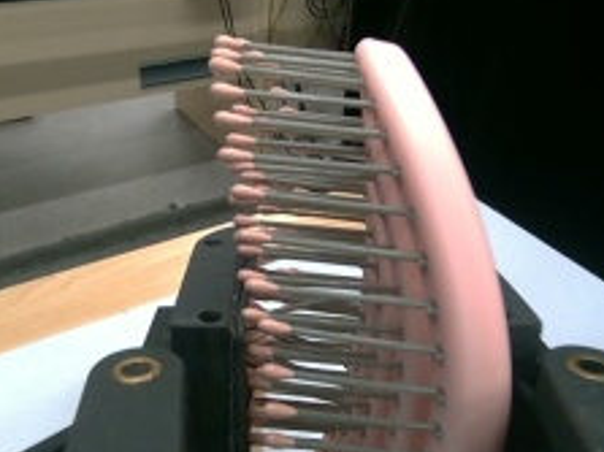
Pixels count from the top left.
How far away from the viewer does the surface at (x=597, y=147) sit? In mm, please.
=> Maybe 1349 millimeters.
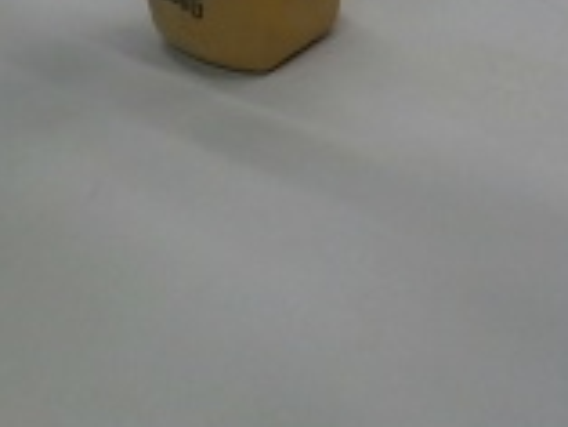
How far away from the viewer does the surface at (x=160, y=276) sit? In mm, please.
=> Maybe 243 millimeters.
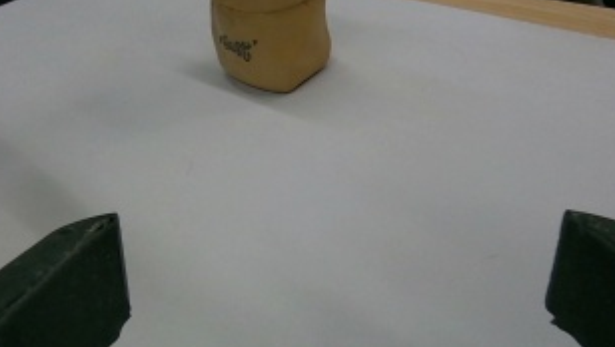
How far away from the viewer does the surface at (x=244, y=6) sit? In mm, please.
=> Maybe 266 millimeters.
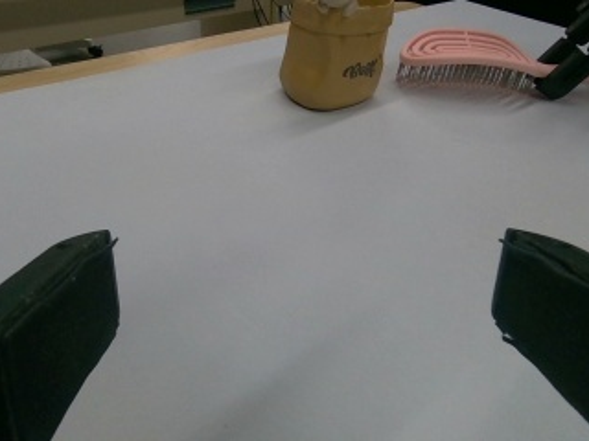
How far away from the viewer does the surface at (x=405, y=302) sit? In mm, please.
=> Maybe 193 millimeters.
